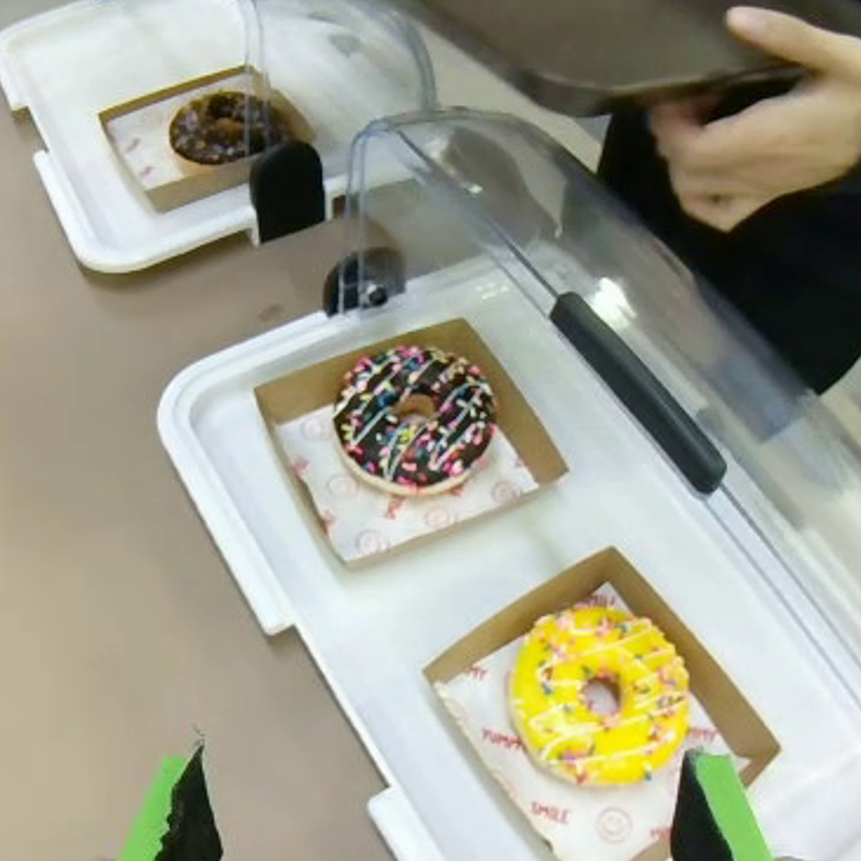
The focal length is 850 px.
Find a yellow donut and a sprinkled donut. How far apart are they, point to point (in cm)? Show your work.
Yellow donut: at (579, 648), depth: about 41.9 cm
Sprinkled donut: at (412, 412), depth: about 48.0 cm
Gap across the image: about 15.1 cm
Depth gap = 48.0 - 41.9 = 6.1 cm
Total distance = sqrt(gap across the image^2 + depth gap^2) = sqrt(15.1^2 + 6.1^2) = 16.3 cm
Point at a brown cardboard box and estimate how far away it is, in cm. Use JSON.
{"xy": [725, 706], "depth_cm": 42.0}
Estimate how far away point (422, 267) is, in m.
0.56
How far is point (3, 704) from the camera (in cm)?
41.9
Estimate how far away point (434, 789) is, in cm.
41.0
